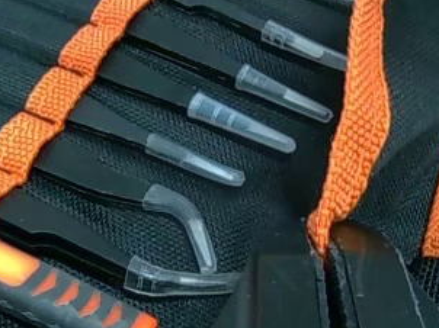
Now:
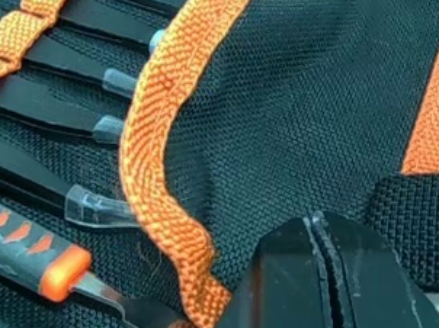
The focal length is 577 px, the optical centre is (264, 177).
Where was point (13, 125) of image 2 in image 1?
[62, 190]
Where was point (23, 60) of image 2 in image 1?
[67, 121]
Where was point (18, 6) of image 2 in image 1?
[56, 62]
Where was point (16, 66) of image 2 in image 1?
[60, 127]
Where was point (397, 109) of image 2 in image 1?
[421, 174]
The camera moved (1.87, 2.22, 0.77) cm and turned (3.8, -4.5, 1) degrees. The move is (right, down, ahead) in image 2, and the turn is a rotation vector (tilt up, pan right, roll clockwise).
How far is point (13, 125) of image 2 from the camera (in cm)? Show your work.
Match in image 1: (62, 190)
Lens distortion: small
Without the rotation = (62, 190) rotated by (-3.8, 4.5, -1) degrees = (112, 231)
Disparity in y = 231 - 125 = 106 px
Pixels from centre = 231 - 177 = 54 px
Depth = (focal length · move down - pixels from centre · move ahead) / disparity = (577 · 2.22 - 54 · 0.77) / 106 = (1280.94 - 41.58) / 106 = 1239.36 / 106 = 11.7 cm
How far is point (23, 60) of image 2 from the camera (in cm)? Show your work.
Match in image 1: (67, 121)
Lens distortion: small
Without the rotation = (67, 121) rotated by (-3.8, 4.5, -1) degrees = (116, 163)
Disparity in y = 163 - 60 = 103 px
Pixels from centre = 163 - 177 = -14 px
Depth = (focal length · move down - pixels from centre · move ahead) / disparity = (577 · 2.22 - (-14) · 0.77) / 103 = (1280.94 - (-10.78)) / 103 = 1291.72 / 103 = 12.5 cm
